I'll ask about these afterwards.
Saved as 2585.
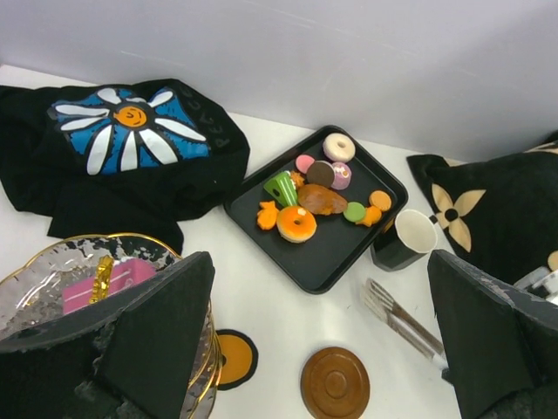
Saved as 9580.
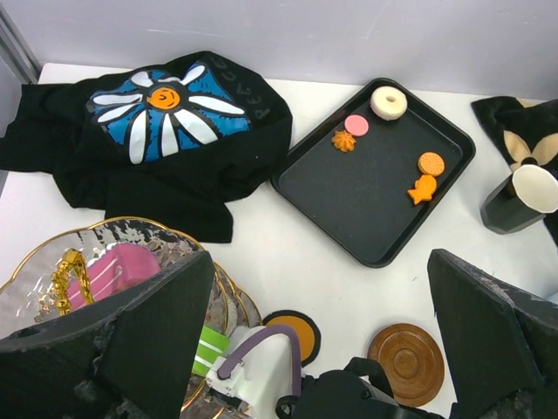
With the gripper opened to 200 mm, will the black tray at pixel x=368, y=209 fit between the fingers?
No
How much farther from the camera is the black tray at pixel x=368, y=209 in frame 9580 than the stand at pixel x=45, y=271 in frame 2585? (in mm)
331 mm
